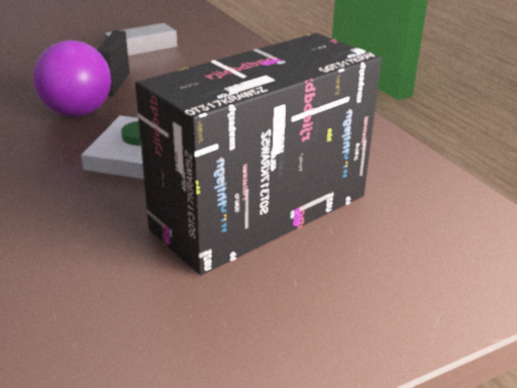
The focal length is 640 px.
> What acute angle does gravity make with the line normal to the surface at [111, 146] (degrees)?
0 deg.
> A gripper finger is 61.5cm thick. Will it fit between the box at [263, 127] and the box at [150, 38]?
No.
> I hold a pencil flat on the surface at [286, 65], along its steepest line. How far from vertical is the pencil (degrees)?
90 deg.
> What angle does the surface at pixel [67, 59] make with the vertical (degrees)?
53 deg.
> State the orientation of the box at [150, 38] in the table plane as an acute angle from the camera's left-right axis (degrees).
32 deg.
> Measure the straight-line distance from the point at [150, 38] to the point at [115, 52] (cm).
10.8cm.
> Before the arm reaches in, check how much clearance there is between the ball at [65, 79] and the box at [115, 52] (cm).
0.7cm.
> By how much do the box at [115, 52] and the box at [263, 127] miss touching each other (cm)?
21.1cm.
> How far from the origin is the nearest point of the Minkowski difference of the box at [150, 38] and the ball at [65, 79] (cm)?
10.6cm.
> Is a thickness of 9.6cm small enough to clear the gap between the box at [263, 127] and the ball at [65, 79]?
Yes.
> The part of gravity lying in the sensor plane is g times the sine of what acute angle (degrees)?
57 deg.
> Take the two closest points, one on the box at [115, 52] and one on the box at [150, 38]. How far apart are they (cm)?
4.2cm.
